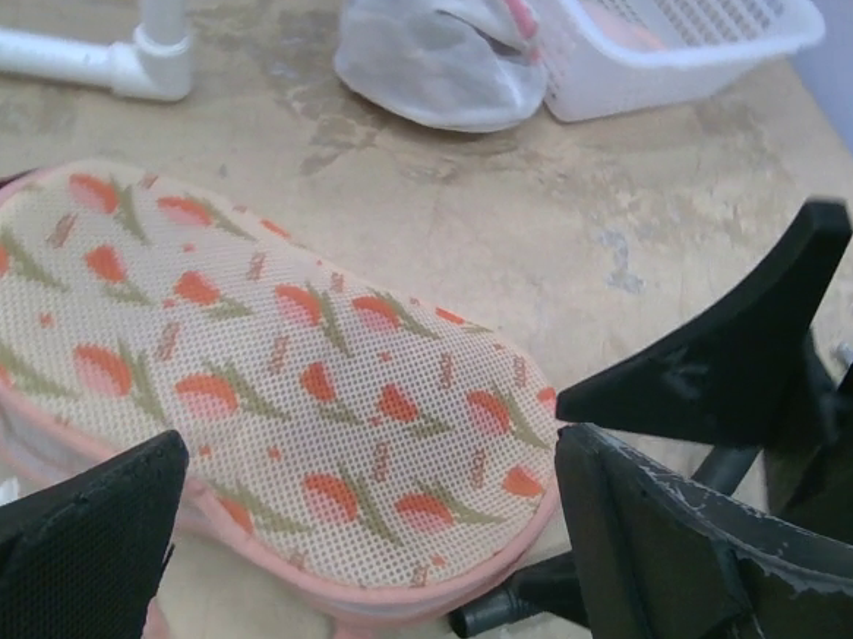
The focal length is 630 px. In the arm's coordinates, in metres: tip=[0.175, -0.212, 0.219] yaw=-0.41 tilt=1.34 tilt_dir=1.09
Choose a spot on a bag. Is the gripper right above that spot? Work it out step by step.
Bag: pixel (138, 315)
Spot straight below the gripper: (290, 549)
Gap right in the picture ≈ -0.082 m
Gap up in the picture ≈ 0.102 m
Picture right, in the arm's axes = (cos(yaw), sin(yaw)) = (cos(-0.41), sin(-0.41)) = (0.917, -0.399)
Picture up, in the arm's axes = (-sin(yaw), cos(yaw)) = (0.399, 0.917)
Move = gap right × picture right + gap up × picture up = -0.082 × (0.917, -0.399) + 0.102 × (0.399, 0.917) = (-0.034, 0.126) m
Target = tip + move = (0.175, -0.212) + (-0.034, 0.126) = (0.141, -0.086) m
Length of the move = √((-0.034)² + 0.126²) = 0.131 m
Lined up (within 0.02 m)? 0.131 ≥ 0.02, so no
